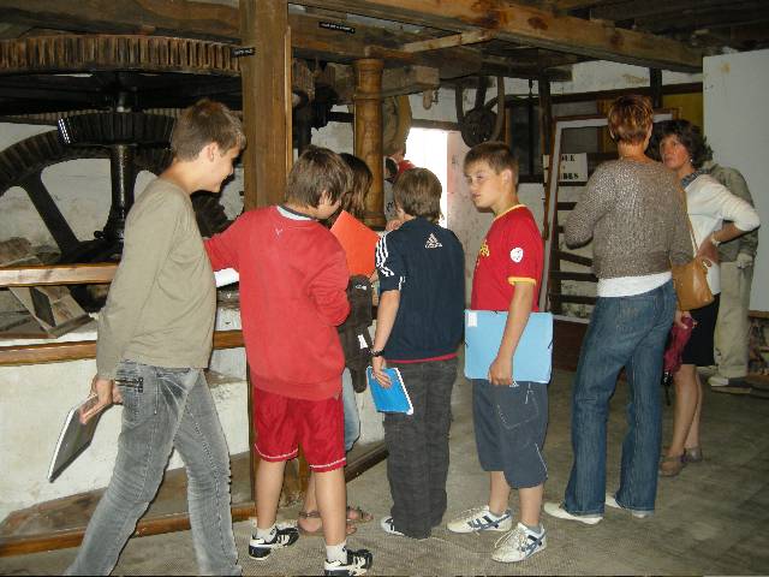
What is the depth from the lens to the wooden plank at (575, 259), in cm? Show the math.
Edge pixels: (553, 251), (592, 261)
Physical size across the line of sight ≈ 39.7 cm
Apparent size = √((592 − 553)² + (261 − 251)²) = 40 px
Focal length ≈ 770 px
Distance = focal length × physical size / apparent size = 770 × 39.7 / 40 = 764.2 cm
